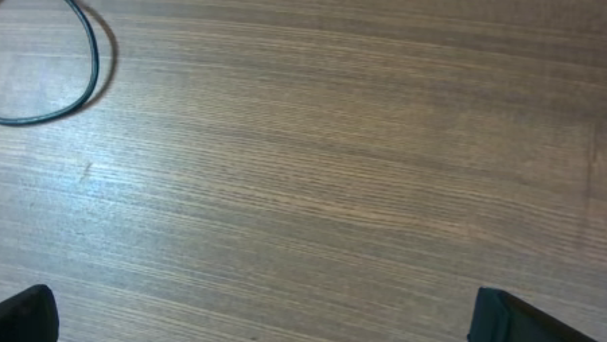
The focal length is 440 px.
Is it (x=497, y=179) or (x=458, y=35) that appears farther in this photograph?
(x=458, y=35)

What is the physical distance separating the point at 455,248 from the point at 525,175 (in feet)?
0.242

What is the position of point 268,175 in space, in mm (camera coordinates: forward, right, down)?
(338, -28, 3)

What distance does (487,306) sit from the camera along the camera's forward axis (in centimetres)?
9.7

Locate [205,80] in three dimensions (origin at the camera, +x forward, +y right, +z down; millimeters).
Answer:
(358, -83, -76)

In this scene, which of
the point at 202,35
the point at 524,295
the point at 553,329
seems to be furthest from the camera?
the point at 202,35

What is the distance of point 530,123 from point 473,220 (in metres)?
0.086

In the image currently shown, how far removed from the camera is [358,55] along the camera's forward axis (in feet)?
1.158

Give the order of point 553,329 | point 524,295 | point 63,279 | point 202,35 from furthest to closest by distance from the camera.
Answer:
point 202,35 → point 63,279 → point 524,295 → point 553,329

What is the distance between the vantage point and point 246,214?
33.3 cm

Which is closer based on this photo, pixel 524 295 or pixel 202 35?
pixel 524 295

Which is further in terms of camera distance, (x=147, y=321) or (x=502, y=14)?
(x=502, y=14)

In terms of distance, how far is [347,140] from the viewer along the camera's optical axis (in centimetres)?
33.9

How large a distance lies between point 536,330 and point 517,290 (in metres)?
0.259

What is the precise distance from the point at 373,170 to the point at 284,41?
0.130 meters

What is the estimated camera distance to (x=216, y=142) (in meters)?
0.347

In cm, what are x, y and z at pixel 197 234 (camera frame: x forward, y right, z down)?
(33.2, -8.2, 4.9)

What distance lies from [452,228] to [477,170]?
0.046 metres

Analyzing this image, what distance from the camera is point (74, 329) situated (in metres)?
0.324

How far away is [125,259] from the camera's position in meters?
0.332

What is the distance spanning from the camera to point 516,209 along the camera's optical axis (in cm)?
32.1

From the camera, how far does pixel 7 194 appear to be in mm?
350

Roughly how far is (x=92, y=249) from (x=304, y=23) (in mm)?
252
